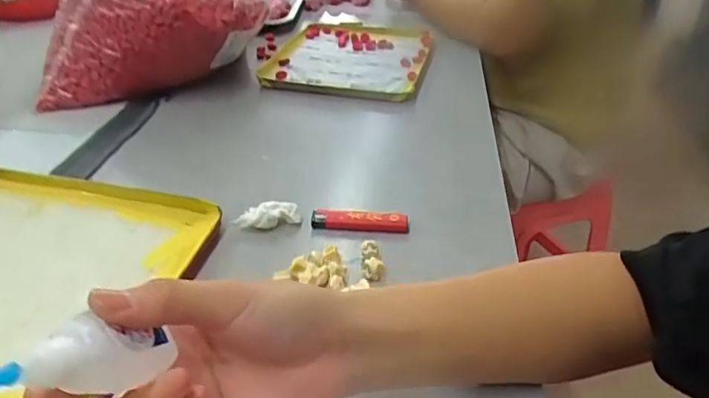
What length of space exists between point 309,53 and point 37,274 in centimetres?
49.4

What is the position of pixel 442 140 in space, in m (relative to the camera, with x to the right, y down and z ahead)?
(0.117, -0.077, 0.750)

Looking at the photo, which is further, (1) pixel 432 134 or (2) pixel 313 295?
(1) pixel 432 134

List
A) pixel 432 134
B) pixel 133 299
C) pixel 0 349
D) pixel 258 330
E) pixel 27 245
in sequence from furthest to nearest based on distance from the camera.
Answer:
pixel 432 134 → pixel 27 245 → pixel 0 349 → pixel 258 330 → pixel 133 299

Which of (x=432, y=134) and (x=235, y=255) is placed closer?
(x=235, y=255)

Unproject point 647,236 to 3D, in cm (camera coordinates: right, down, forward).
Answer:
(88.2, 11.3, 170.4)

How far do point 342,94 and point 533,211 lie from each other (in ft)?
1.690

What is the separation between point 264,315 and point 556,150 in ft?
2.818

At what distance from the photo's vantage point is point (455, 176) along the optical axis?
0.776 meters

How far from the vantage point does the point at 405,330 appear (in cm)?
28.8

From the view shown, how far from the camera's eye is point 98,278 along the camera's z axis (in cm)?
40.7

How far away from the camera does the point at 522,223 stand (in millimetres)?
1056

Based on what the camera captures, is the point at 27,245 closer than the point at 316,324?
No

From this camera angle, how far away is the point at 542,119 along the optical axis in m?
1.038

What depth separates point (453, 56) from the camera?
84.1cm

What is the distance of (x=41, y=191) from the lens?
0.480 metres

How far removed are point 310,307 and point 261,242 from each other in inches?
8.15

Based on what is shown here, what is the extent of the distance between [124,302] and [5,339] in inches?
8.49

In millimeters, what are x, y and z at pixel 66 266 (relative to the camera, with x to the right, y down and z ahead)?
(-210, 49, 414)

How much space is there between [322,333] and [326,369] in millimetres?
18

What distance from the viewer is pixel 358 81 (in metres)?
0.709

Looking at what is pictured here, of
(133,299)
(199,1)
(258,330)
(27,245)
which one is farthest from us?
(199,1)

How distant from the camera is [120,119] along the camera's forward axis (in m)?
0.625
